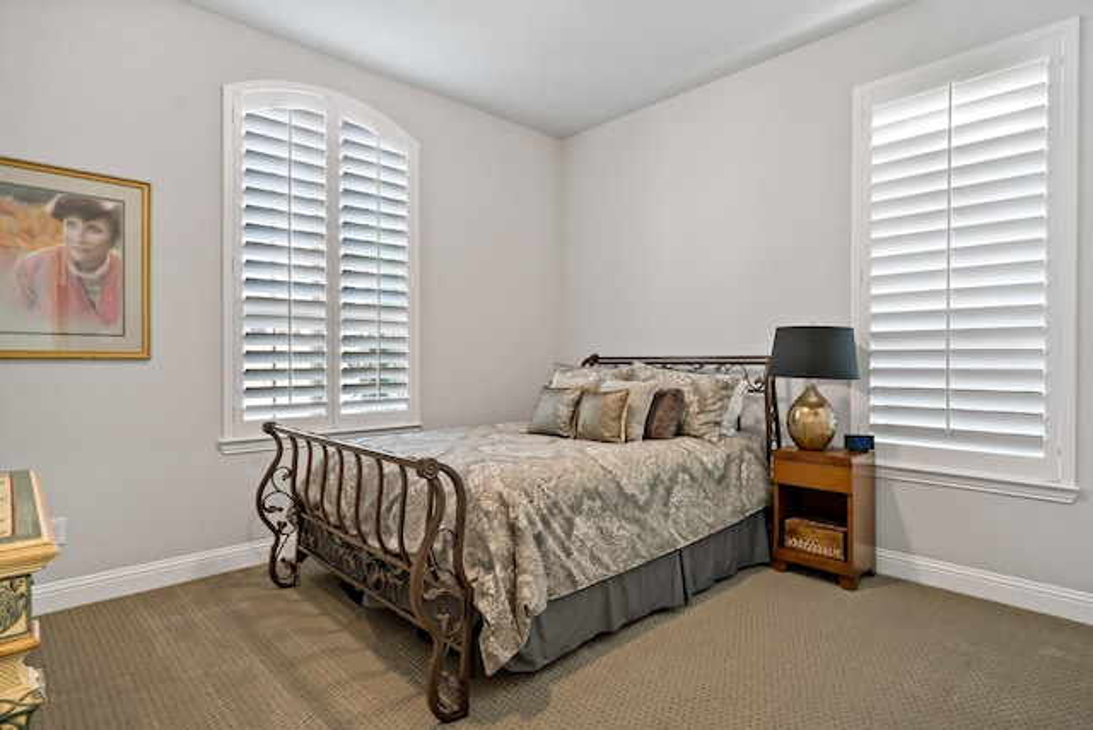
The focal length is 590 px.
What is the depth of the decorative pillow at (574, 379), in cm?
373.8
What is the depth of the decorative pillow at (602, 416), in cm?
315.4
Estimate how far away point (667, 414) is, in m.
3.275
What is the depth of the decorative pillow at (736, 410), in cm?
346.7
